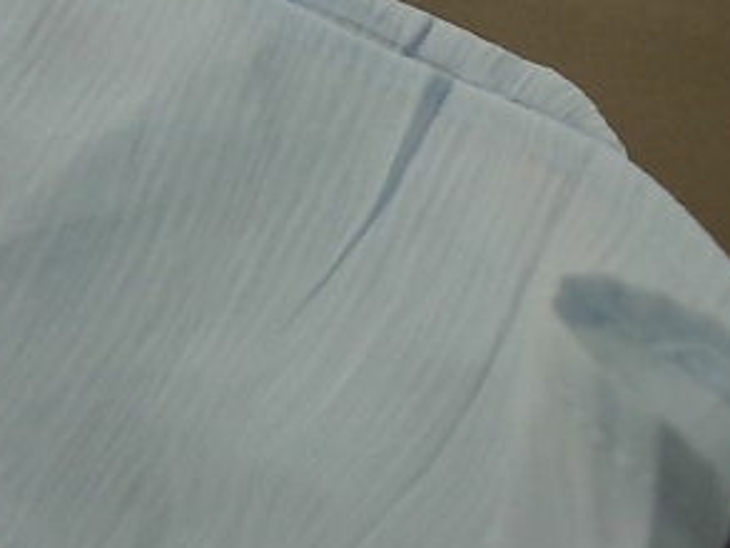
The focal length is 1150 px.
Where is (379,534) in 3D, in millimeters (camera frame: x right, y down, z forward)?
(4, 59, 270)

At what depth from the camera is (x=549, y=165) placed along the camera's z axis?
27.1 centimetres

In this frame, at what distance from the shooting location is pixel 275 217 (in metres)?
0.294

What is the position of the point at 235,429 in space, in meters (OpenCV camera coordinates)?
(-0.032, 0.038, 0.287)

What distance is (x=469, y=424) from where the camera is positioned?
0.266 meters

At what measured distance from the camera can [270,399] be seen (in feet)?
0.937

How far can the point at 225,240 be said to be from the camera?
0.980 feet

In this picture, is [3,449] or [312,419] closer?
[312,419]

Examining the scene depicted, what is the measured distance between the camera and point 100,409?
0.302 metres

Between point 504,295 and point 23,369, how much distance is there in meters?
0.132

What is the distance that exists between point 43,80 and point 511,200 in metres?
0.141

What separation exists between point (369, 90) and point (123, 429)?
10.6 centimetres

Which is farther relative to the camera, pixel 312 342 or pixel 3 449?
pixel 3 449

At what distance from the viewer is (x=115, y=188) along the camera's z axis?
31.1 centimetres

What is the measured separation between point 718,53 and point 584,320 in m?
0.073

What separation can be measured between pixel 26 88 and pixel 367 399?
136mm

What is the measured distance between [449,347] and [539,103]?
62 millimetres

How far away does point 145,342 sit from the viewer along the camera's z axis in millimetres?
302

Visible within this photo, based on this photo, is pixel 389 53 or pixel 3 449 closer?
pixel 389 53

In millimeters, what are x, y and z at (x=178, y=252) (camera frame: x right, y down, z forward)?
(-49, -6, 303)

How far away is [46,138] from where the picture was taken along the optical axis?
0.321 meters
